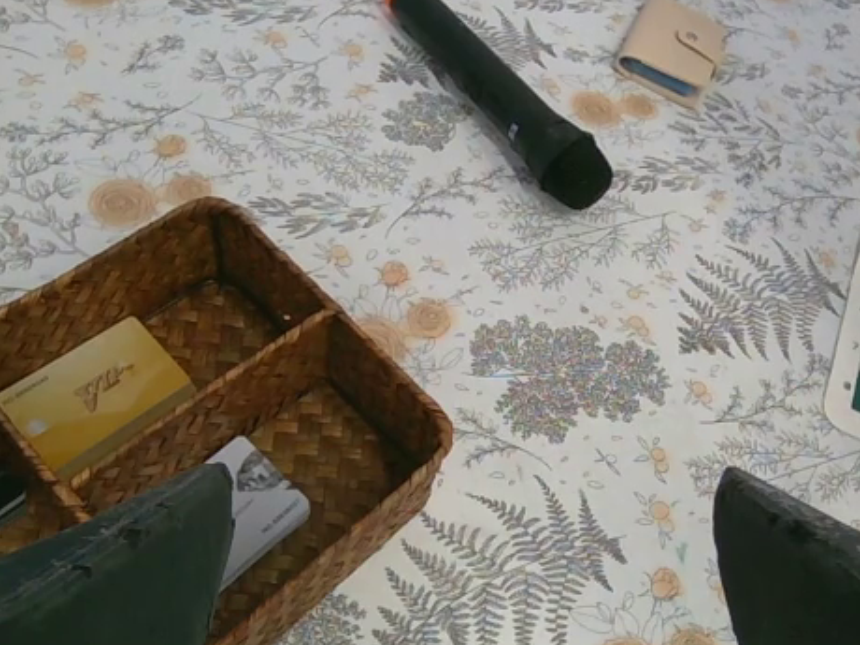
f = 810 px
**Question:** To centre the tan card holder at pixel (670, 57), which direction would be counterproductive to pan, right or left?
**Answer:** left

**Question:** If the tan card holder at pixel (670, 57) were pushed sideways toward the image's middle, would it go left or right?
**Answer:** left

